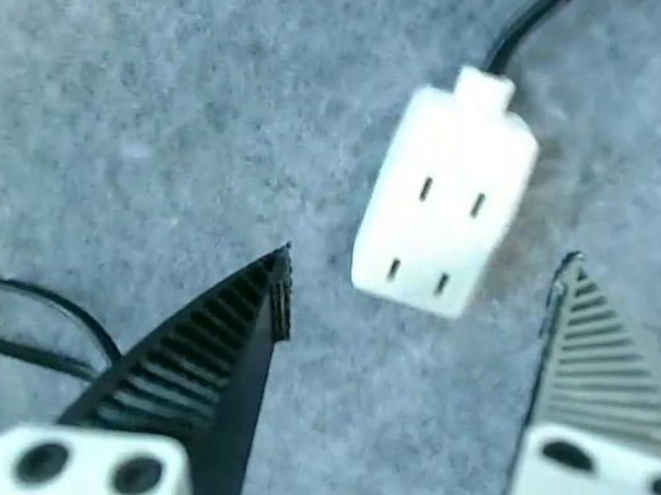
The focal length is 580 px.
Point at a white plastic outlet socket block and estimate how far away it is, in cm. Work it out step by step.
Pixel: (445, 199)
Edge pixels: (406, 304), (491, 75)
Apparent size = sqrt((491 - 406)**2 + (304 - 75)**2) = 244 px
True size ~ 5.5 cm
Distance = focal length * true size / apparent size = 580 * 5.5 / 244 = 13.1 cm
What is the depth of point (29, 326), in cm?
19.5
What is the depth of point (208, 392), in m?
0.091
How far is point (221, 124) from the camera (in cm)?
15.4
